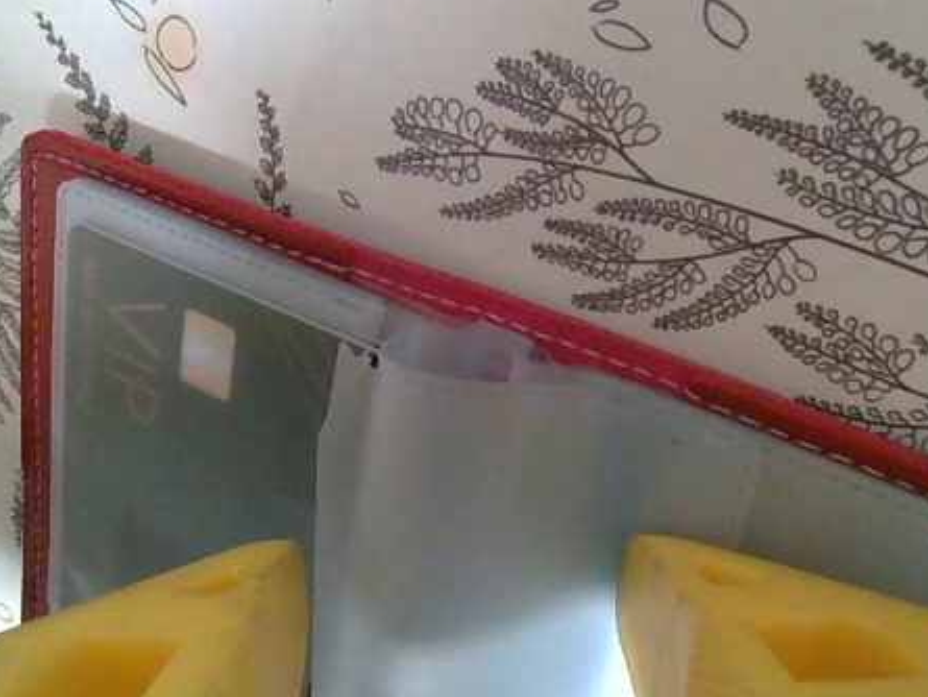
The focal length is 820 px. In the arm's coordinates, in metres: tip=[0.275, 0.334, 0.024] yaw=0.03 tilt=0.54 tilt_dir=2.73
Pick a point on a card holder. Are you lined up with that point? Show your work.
Card holder: at (476, 464)
Spot straight below the gripper: (471, 574)
Gap right in the picture ≈ 0.001 m
Gap up in the picture ≈ 0.015 m
Picture right, in the arm's axes = (cos(yaw), sin(yaw)) = (cos(0.03), sin(0.03)) = (1.000, 0.030)
Picture up, in the arm's axes = (-sin(yaw), cos(yaw)) = (-0.030, 1.000)
Move = gap right × picture right + gap up × picture up = 0.001 × (1.000, 0.030) + 0.015 × (-0.030, 1.000) = (0.001, 0.015) m
Target = tip + move = (0.275, 0.334) + (0.001, 0.015) = (0.276, 0.349) m
Length of the move = √(0.001² + 0.015²) = 0.015 m
Lined up (within 0.02 m)? 0.015 < 0.02, so yes
